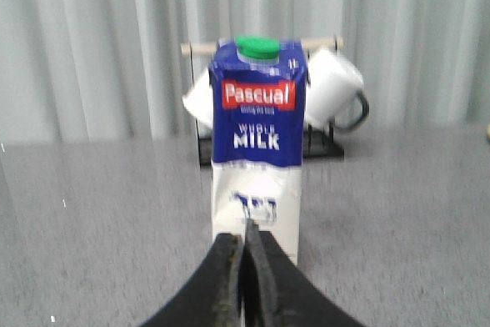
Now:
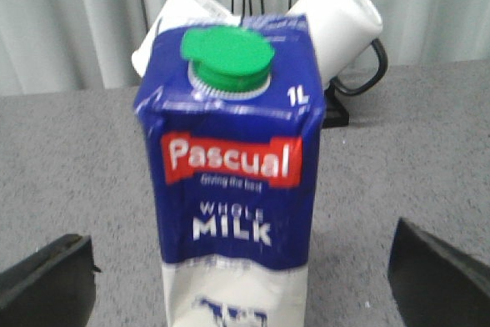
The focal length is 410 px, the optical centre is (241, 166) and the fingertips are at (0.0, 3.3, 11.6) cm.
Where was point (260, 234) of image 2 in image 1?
[272, 142]
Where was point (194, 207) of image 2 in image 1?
[235, 128]
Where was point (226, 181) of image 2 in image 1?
[254, 108]
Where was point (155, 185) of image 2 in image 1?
[216, 111]
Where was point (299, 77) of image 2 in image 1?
[293, 55]
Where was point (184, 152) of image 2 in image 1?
[232, 92]
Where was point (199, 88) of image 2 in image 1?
[242, 60]
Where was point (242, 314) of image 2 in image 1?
[260, 203]
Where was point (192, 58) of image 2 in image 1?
[239, 44]
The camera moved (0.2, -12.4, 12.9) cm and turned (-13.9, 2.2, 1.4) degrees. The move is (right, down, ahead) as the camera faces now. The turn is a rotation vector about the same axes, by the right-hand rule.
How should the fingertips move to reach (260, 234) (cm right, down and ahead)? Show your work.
Match in image 1: (272, 142)
Lens distortion: small
With the camera's turn undone = (272, 142) rotated by (13.9, -2.2, -1.4) degrees = (255, 38)
Parallax in y = 38 - 234 = -196 px
Pixels from centre = 38 - 166 = -128 px
Depth = (focal length * move down - pixels from centre * move ahead) / parallax = (410 * (-12.4) - (-128) * 12.9) / (-196) = (-5084 - (-1651.2)) / (-196) = -3432.8 / (-196) = 17.5 cm
Right of the camera = (x - centre x) * depth / focal length = (260 - 241) * 17.5 / 410 = 0.8 cm
Down from the camera = (y - centre y) * depth / focal length = (234 - 166) * 17.5 / 410 = 2.9 cm
From the fingertips = (right, down, depth) - fingertips = (0.8, 2.9, 17.5) - (0.0, 3.3, 11.6) = (0.8, -0.4, 5.9) cm
If I closed now, would that point be between the fingertips? no
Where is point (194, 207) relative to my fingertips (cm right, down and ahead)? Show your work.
Match in image 1: (235, 128)
Lens distortion: small
With the camera's turn undone = (235, 128) rotated by (13.9, -2.2, -1.4) degrees = (216, 24)
Parallax in y = 24 - 207 = -183 px
Pixels from centre = 24 - 166 = -142 px
Depth = (focal length * move down - pixels from centre * move ahead) / parallax = (410 * (-12.4) - (-142) * 12.9) / (-183) = (-5084 - (-1831.8)) / (-183) = -3252.2 / (-183) = 17.8 cm
Right of the camera = (x - centre x) * depth / focal length = (194 - 241) * 17.8 / 410 = -2.0 cm
Down from the camera = (y - centre y) * depth / focal length = (207 - 166) * 17.8 / 410 = 1.8 cm
From the fingertips = (right, down, depth) - fingertips = (-2.0, 1.8, 17.8) - (0.0, 3.3, 11.6) = (-2.0, -1.5, 6.2) cm
If I closed now, would that point be between the fingertips? no
